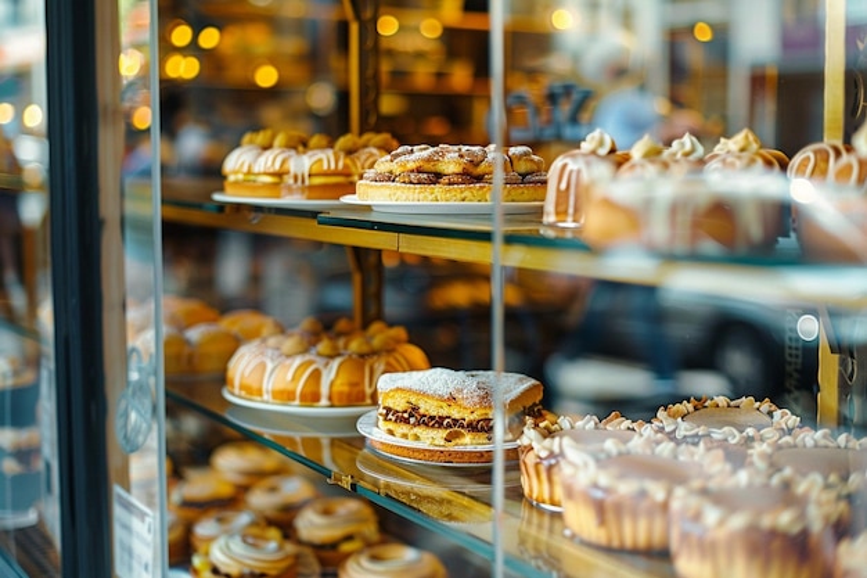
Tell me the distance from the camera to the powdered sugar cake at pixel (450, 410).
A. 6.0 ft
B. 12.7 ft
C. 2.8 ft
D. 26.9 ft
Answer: A. 6.0 ft
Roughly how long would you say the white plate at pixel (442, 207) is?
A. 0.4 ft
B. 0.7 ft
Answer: B. 0.7 ft
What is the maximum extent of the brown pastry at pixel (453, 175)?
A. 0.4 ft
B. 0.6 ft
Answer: B. 0.6 ft
